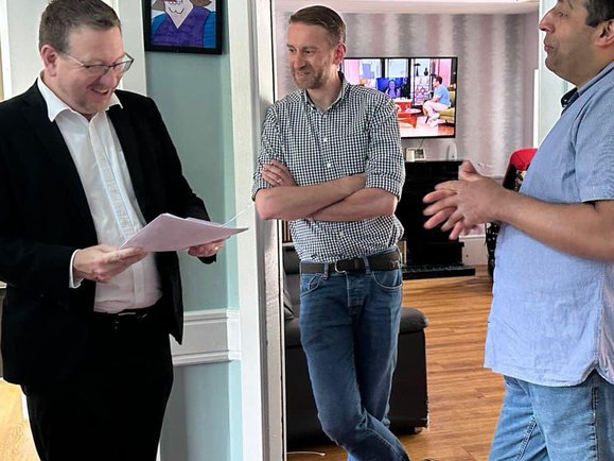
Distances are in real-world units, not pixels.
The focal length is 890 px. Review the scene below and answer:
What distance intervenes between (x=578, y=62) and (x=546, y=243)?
1.28 ft

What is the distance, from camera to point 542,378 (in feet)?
5.64

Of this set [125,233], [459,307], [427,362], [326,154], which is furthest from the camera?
[459,307]

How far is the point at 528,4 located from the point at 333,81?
20.9 feet

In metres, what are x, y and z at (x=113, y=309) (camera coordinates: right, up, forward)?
(-0.46, -0.19, 2.18)

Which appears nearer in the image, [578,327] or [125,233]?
[578,327]

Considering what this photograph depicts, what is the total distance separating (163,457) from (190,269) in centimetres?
61

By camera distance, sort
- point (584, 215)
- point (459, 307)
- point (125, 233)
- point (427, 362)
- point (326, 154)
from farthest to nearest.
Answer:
point (459, 307) > point (427, 362) > point (326, 154) > point (125, 233) > point (584, 215)

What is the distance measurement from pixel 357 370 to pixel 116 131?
1.07 meters

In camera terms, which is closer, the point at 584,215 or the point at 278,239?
the point at 584,215

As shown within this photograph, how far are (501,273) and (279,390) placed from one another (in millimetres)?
1316

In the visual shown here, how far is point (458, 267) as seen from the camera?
841 centimetres

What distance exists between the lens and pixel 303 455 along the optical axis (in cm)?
400

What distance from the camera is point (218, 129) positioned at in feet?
9.43

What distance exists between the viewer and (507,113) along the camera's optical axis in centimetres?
955

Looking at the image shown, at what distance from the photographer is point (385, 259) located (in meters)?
2.69

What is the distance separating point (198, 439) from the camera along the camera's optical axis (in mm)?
2980

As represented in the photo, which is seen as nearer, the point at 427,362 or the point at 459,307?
the point at 427,362

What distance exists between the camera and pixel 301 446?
13.3 feet

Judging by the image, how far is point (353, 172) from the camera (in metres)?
2.64

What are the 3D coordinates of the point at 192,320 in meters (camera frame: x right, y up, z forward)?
(-0.37, -0.29, 2.91)

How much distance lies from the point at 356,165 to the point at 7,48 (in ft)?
11.7

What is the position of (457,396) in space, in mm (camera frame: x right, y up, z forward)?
(797, -875, 4699)
